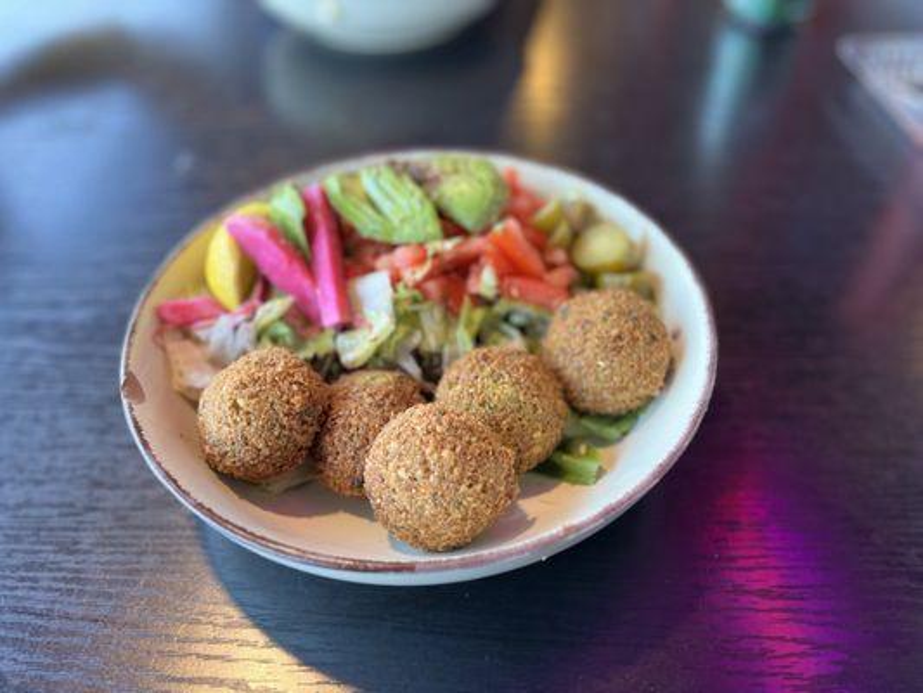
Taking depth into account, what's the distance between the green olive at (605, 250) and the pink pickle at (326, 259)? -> 0.108 meters
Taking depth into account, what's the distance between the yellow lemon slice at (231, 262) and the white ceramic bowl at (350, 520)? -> 0.115 meters
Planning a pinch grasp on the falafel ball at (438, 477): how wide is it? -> 0.045 meters
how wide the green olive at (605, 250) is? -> 0.026 meters
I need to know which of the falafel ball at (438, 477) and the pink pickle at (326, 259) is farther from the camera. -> the pink pickle
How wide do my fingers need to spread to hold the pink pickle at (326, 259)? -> 0.011 meters
